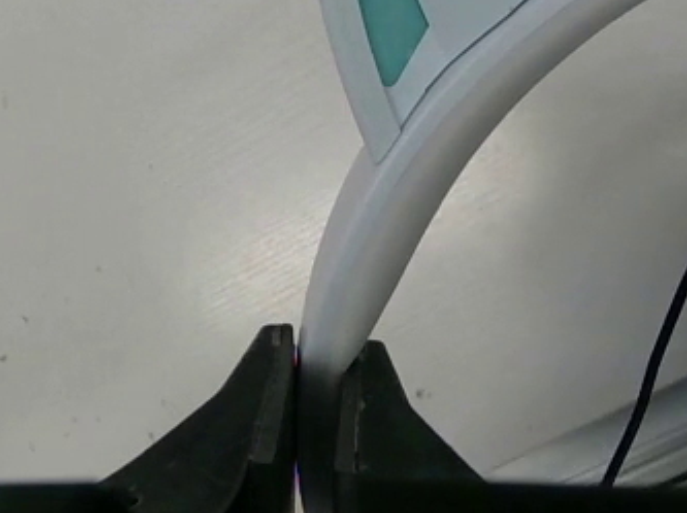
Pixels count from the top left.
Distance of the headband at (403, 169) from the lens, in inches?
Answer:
4.5 in.
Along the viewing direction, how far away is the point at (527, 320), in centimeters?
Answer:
35.2 cm.
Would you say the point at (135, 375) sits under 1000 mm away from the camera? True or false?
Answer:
True.
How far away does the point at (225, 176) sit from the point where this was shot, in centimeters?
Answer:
38.2 cm.
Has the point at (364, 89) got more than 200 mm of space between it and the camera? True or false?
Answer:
False.
